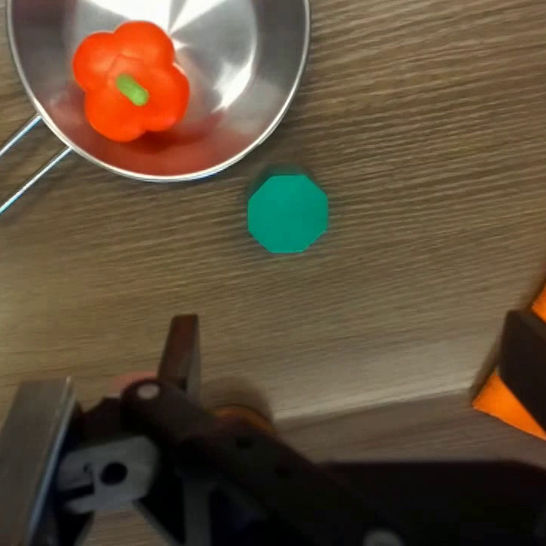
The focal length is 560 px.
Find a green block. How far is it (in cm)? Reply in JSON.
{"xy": [288, 199], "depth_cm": 27.1}
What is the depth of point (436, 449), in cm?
36.8
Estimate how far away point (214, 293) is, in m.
0.334
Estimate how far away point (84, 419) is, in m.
0.113
